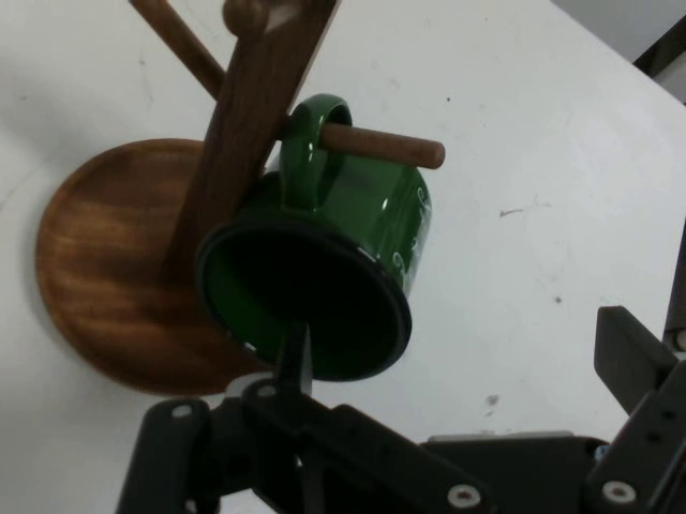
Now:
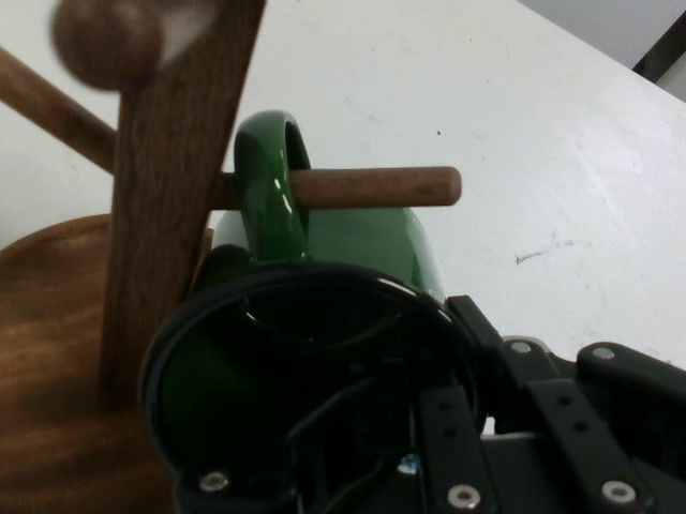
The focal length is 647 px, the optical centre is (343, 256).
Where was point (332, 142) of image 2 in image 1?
[358, 98]
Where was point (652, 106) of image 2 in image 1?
[642, 96]
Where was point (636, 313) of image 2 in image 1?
[593, 268]
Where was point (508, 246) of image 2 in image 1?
[494, 201]
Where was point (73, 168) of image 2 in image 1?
[150, 96]
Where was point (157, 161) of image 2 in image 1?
[246, 96]
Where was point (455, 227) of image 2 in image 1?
[452, 180]
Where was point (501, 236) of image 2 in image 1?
[489, 192]
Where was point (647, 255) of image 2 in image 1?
[613, 223]
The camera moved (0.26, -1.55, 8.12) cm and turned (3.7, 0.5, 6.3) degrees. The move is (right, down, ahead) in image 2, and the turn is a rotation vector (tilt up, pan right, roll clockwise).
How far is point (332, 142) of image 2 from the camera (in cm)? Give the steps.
Match in image 1: (358, 98)
Lens distortion: small
Without the rotation = (358, 98) rotated by (-3.7, -0.5, -6.3) degrees = (337, 141)
Shift in x = 337 - 332 = 5 px, too small to triangulate
Depth by eye ~ 39.0 cm
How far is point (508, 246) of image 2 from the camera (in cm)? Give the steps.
Match in image 1: (494, 201)
Lens distortion: small
Without the rotation = (494, 201) rotated by (-3.7, -0.5, -6.3) degrees = (483, 227)
Shift in x = 483 - 508 = -25 px
Pixels from centre = 483 - 343 = 140 px
Depth = (focal length * move right - pixels from centre * move ahead) / shift = (647 * 0.26 - 140 * 8.12) / (-25) = (168.22 - 1136.8) / (-25) = -968.58 / (-25) = 38.7 cm
